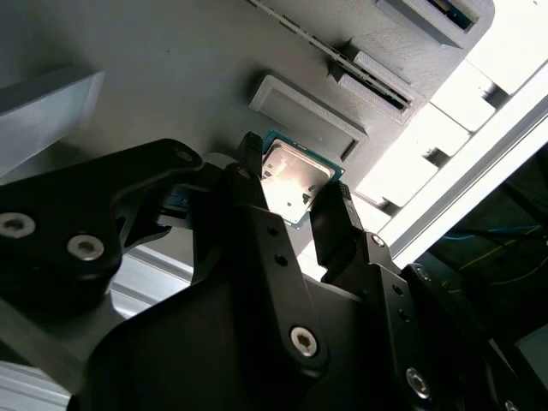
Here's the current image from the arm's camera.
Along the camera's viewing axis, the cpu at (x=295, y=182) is 5.9 inches out.
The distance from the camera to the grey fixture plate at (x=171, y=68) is 6.3 inches.
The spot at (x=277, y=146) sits 5.5 inches from the camera.
